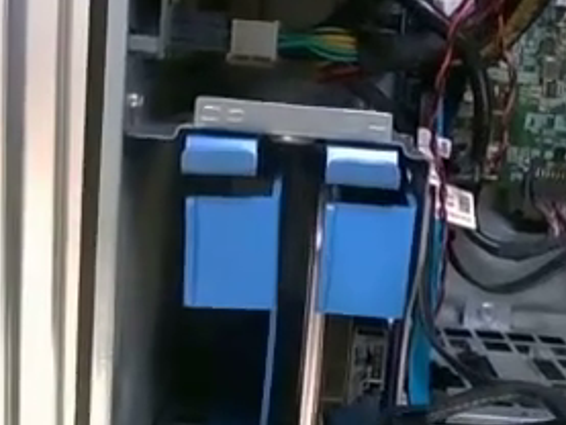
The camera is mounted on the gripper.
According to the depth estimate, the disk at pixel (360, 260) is 0.19 metres from the camera.
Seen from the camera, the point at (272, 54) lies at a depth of 0.23 metres.
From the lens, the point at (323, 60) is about 0.26 metres away.
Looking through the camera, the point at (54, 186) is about 0.34 metres away.
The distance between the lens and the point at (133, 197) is 0.19 metres.
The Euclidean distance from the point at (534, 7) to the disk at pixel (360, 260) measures 0.12 metres.
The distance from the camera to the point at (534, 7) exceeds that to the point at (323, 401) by 0.05 metres.
